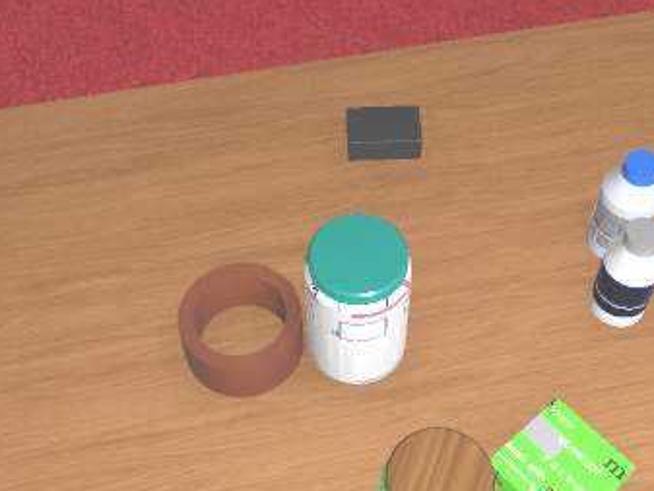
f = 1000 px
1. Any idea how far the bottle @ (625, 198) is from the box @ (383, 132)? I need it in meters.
About 0.240m, straight-line.
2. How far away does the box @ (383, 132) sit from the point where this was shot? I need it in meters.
Somewhere near 0.955m.
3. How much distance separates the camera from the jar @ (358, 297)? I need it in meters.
0.723m.
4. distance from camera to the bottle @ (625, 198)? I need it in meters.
About 0.834m.
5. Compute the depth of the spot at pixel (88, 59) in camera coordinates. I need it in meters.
About 2.356m from the camera.
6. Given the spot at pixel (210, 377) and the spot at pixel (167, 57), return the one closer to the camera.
The spot at pixel (210, 377).
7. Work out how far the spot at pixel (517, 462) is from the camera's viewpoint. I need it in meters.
The spot at pixel (517, 462) sits about 0.762m away.
